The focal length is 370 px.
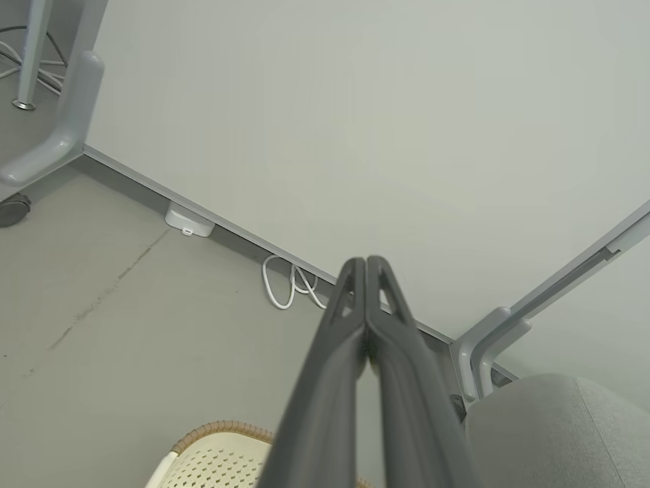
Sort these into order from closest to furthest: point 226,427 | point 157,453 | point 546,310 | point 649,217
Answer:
point 226,427
point 157,453
point 649,217
point 546,310

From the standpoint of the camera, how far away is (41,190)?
0.702 m

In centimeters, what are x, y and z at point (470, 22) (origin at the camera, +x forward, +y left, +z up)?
(52.2, -22.0, 33.6)

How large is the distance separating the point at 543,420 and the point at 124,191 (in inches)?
34.91

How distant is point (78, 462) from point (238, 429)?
211 mm

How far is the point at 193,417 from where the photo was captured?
0.565 m

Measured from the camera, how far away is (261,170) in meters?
0.707

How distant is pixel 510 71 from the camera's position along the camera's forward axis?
550 millimetres

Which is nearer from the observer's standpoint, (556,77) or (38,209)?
(556,77)

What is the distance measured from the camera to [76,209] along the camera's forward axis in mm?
713

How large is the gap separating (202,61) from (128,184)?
0.345 m

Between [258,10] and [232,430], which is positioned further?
[258,10]

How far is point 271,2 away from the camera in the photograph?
1.799 ft

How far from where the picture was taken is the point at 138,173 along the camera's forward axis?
0.744 m

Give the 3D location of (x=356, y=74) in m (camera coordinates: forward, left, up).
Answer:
(0.587, -0.052, 0.274)

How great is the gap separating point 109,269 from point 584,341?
108.0cm

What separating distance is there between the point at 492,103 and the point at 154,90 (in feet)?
1.869

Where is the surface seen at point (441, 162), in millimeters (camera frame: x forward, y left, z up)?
(651, -216, 150)

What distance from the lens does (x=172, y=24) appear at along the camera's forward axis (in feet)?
1.920

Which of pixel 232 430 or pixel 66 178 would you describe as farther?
pixel 66 178

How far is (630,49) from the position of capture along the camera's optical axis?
500 mm

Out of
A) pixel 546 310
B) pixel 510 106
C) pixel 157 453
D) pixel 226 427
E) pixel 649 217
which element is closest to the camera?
pixel 226 427

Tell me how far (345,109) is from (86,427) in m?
0.582
